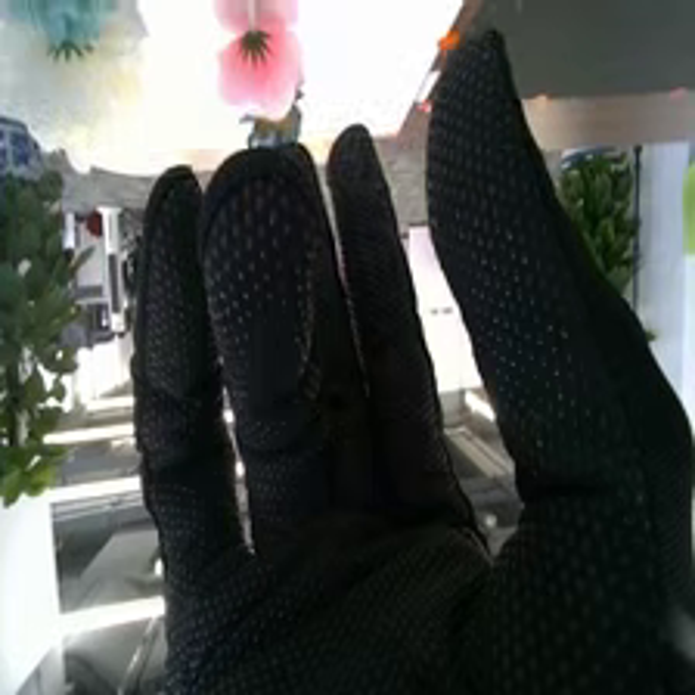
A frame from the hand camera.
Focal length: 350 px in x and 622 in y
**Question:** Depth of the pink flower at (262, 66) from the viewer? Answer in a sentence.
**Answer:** Along the camera's viewing axis, the pink flower at (262, 66) is 7.8 in out.

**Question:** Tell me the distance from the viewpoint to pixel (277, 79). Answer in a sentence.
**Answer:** The estimated depth of pixel (277, 79) from the camera is 8.0 in.

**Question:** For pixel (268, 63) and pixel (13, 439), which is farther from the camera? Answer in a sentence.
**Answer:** As for pixel (268, 63) and pixel (13, 439), the farther away is pixel (13, 439).

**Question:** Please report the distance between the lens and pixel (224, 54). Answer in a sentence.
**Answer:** The scene depth at pixel (224, 54) is 7.8 in.

